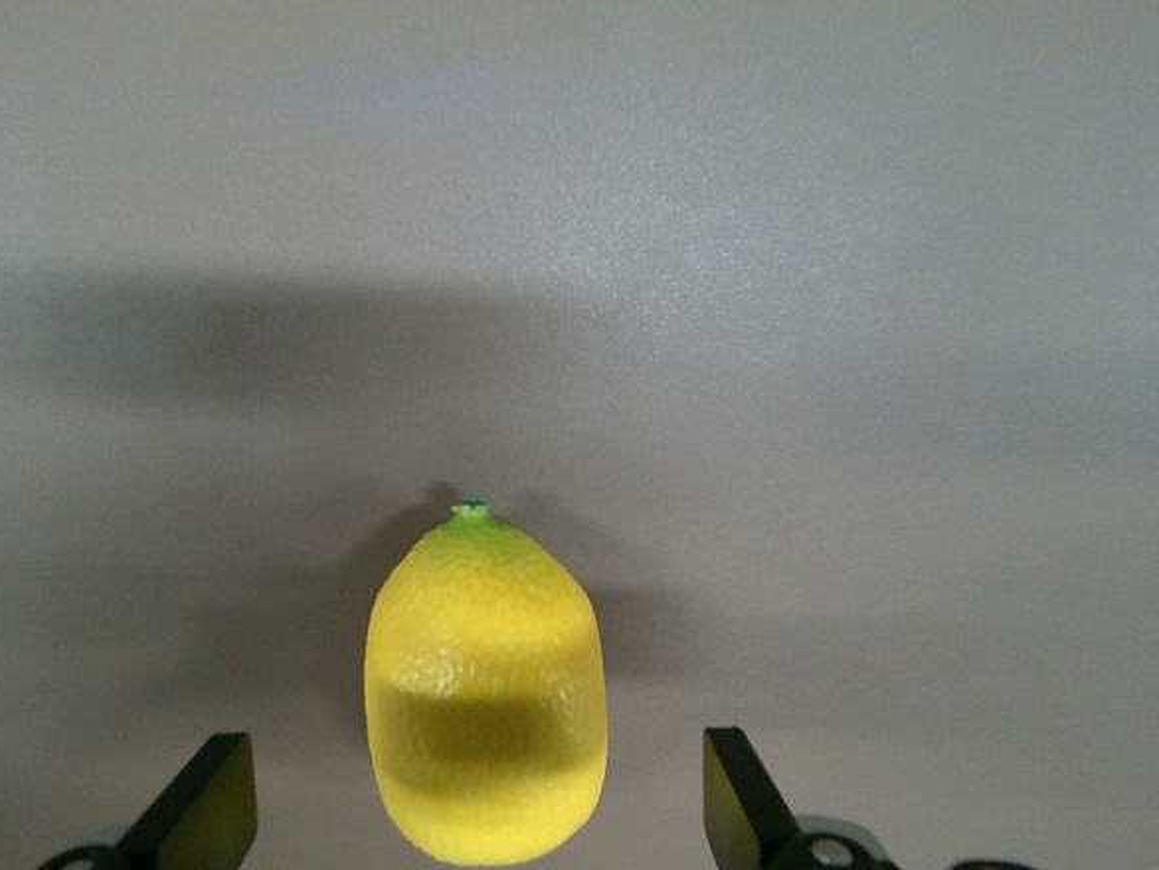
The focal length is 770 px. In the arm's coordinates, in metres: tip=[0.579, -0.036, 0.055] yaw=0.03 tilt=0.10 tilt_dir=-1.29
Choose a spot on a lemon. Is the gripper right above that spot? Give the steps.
Lemon: at (483, 677)
Going straight down, the gripper lands at: (480, 736)
Gap right in the image: about 0.001 m
Gap up in the image: about 0.012 m
Image right, in the arm's axes = (cos(yaw), sin(yaw)) = (cos(0.03), sin(0.03)) = (1.000, 0.030)
Image up, in the arm's axes = (-sin(yaw), cos(yaw)) = (-0.030, 1.000)
Move = gap right * image right + gap up * image up = 0.001 * (1.000, 0.030) + 0.012 * (-0.030, 1.000) = (0.001, 0.012) m
Goal = tip + move = (0.579, -0.036) + (0.001, 0.012) = (0.580, -0.024) m
Distance to move = sqrt(0.001^2 + 0.012^2) = 0.012 m
Lined up (within 0.02 m)? 0.012 < 0.02, so yes
